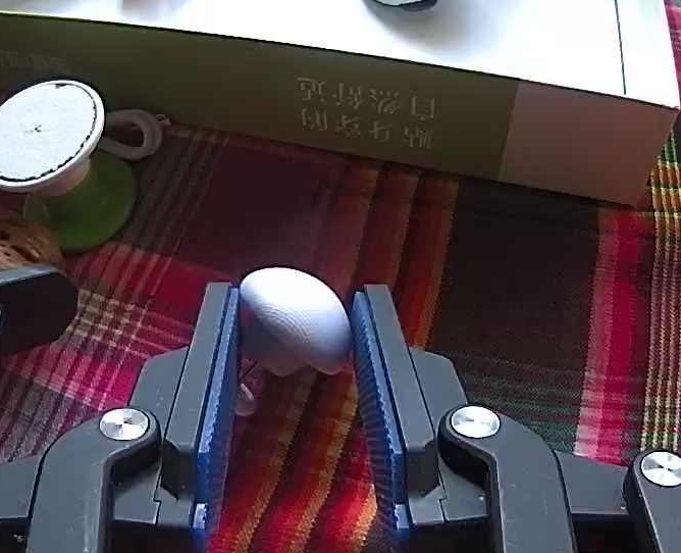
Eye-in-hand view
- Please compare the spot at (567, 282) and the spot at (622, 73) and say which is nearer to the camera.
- the spot at (567, 282)
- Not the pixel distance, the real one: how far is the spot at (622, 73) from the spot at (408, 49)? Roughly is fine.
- approximately 7cm
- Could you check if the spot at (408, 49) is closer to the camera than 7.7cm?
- no
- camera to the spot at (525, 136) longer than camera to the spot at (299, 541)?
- yes
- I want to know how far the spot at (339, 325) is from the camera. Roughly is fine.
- approximately 12cm
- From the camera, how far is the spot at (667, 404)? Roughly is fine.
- approximately 13cm
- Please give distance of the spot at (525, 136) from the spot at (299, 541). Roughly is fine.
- approximately 10cm
